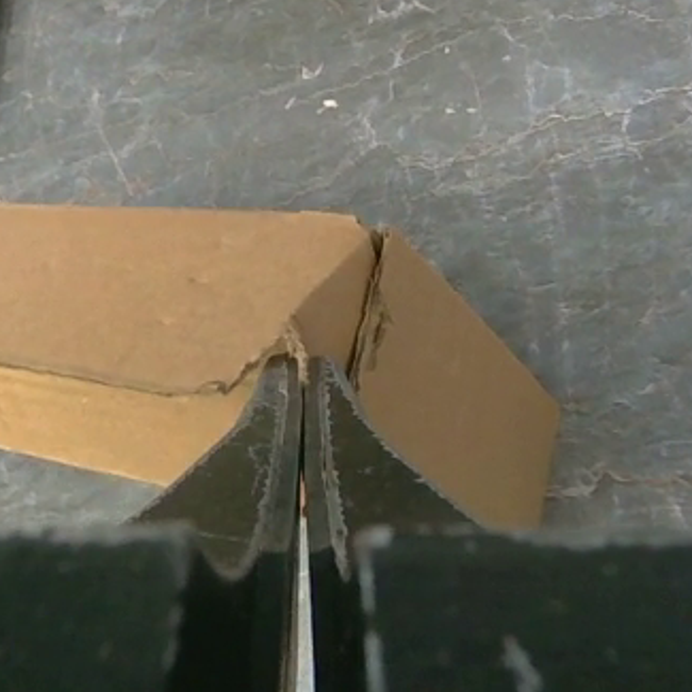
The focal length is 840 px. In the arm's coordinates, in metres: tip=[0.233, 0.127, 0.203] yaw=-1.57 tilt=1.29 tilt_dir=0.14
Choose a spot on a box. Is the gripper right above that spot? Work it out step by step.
Box: at (88, 337)
Where the gripper would land: (461, 451)
Error right in the image ≈ -0.042 m
Error up in the image ≈ 0.010 m
Image right, in the arm's axes = (cos(yaw), sin(yaw)) = (cos(-1.57), sin(-1.57)) = (0.001, -1.000)
Image up, in the arm's axes = (-sin(yaw), cos(yaw)) = (1.000, 0.001)
Move = error right × image right + error up × image up = -0.042 × (0.001, -1.000) + 0.010 × (1.000, 0.001) = (0.010, 0.042) m
New position = tip + move = (0.233, 0.127) + (0.010, 0.042) = (0.243, 0.169) m
Length of the move = √(0.010² + 0.042²) = 0.043 m
Lined up (within 0.02 m)? 0.043 ≥ 0.02, so no
